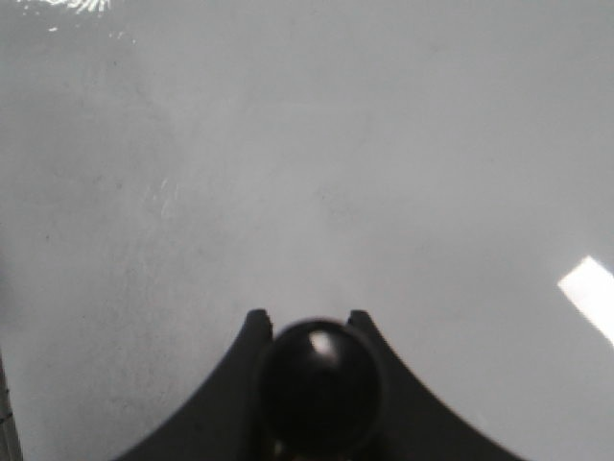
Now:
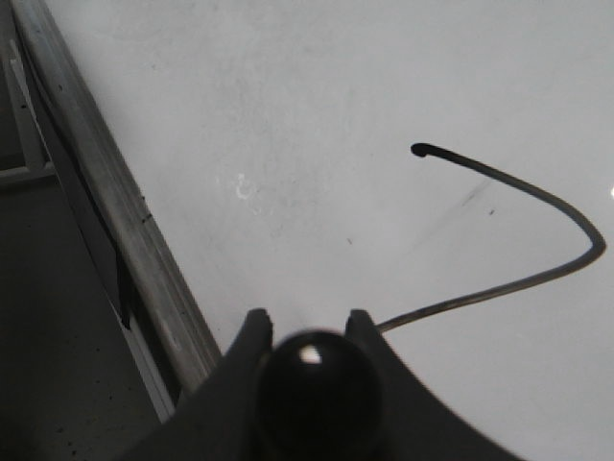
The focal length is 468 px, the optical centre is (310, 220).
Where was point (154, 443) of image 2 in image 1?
on the gripper
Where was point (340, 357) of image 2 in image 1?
on the gripper
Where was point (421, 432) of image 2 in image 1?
on the gripper
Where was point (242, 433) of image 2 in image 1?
on the gripper
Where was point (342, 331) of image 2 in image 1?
on the gripper
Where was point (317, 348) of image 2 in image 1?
on the gripper
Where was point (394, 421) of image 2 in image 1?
on the gripper
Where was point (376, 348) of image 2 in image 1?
on the gripper
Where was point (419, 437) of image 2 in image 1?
on the gripper
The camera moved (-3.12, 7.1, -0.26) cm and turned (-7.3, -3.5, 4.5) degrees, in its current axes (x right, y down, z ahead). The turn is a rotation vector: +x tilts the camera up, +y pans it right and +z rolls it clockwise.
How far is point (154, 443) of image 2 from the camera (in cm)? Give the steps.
Same point in image 1: it moves with the camera, so can't triangulate
Depth ~ 6.4 cm
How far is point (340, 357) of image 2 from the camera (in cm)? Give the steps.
Same point in image 1: it moves with the camera, so can't triangulate
Depth ~ 8.5 cm
